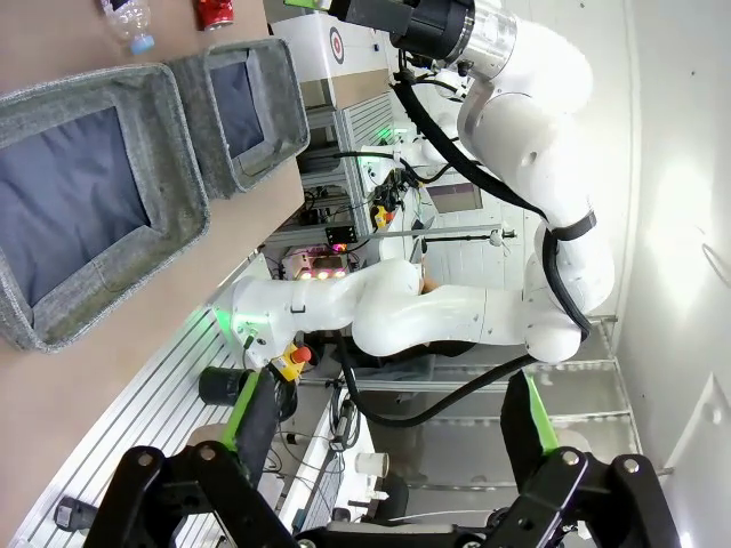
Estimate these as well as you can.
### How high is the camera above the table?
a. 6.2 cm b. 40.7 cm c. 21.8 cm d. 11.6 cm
b

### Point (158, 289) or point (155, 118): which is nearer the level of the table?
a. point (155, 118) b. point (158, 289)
b

